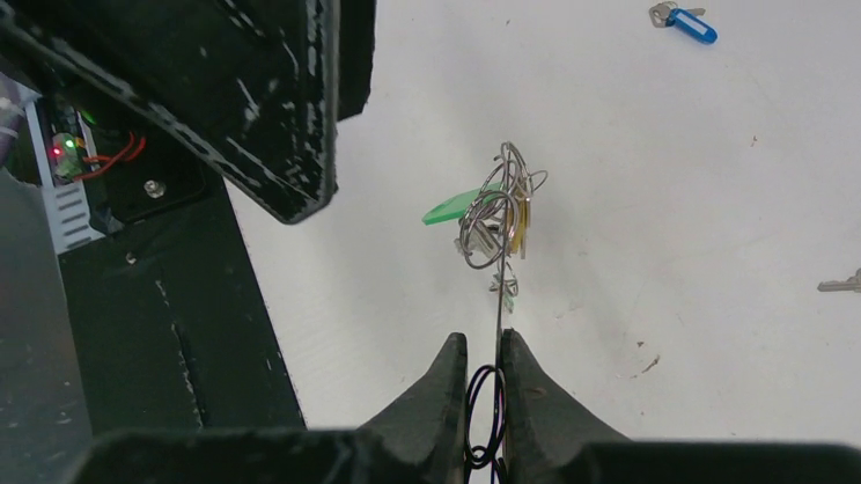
**To back away from the blue tag at (690, 23), should the gripper move toward the right or left side of the image?**
left

**If the image is split into two equal columns numbered 0 and 1 from the right, which holds the blue tag at (690, 23), column 0 or column 1?**
column 0

